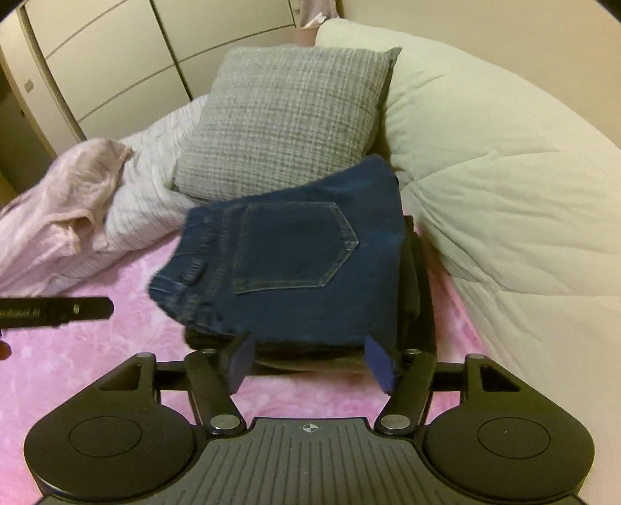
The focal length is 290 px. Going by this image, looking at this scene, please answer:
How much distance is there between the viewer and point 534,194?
0.233 metres

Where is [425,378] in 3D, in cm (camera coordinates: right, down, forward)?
(3.3, 3.2, 7.6)

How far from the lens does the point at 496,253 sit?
293 millimetres

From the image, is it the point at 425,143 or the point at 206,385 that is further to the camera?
the point at 425,143

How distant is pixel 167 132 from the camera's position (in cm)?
81.8

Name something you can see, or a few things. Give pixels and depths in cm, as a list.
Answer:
- jeans (295, 264): 31.9 cm

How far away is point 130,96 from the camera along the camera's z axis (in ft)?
4.213

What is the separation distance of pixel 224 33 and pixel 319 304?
6.353 feet

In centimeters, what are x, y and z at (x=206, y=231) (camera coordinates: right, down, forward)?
(-14.8, -5.3, 37.4)

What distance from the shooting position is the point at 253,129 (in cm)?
48.2

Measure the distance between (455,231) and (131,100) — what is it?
1927 millimetres

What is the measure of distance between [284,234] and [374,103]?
341mm

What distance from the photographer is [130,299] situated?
22.28 inches

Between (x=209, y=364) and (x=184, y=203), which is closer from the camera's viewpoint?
(x=209, y=364)

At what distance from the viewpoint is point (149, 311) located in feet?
1.803

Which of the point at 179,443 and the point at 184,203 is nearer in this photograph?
the point at 179,443

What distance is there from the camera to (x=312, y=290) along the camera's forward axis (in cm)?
29.9

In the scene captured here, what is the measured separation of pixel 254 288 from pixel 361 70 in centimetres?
45.1
